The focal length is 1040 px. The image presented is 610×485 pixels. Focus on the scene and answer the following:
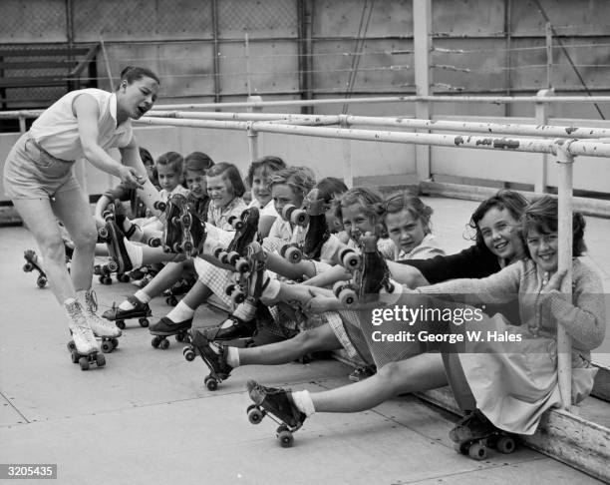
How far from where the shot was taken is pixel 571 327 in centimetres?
337

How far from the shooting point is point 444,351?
144 inches

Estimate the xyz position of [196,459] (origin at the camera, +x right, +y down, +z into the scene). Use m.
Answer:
(-0.37, 0.74, 3.57)

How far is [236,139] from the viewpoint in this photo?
10.5 meters

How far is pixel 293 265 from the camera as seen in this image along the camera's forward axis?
14.6 ft

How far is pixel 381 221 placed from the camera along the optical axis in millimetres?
4410

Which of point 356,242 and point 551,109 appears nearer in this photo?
point 356,242

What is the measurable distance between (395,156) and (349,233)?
637 cm

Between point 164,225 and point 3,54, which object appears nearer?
point 164,225

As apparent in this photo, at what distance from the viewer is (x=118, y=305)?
6.09m

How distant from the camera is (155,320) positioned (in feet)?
19.5

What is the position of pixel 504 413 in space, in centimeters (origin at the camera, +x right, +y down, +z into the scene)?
(67, 57, 350)

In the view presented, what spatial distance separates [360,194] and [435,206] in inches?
206

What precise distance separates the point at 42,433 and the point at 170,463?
0.63 meters

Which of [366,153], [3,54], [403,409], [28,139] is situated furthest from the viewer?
[3,54]

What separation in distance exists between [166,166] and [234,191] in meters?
0.96

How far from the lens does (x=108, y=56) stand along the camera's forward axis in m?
15.9

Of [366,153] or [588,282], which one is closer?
[588,282]

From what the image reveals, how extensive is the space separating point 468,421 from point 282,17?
13997mm

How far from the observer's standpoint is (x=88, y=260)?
530cm

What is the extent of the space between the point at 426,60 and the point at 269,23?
6.21 metres

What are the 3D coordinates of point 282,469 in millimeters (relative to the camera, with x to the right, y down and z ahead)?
(-74, 750, 3457)

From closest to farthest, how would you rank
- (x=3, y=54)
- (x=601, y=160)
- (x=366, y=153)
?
1. (x=601, y=160)
2. (x=366, y=153)
3. (x=3, y=54)
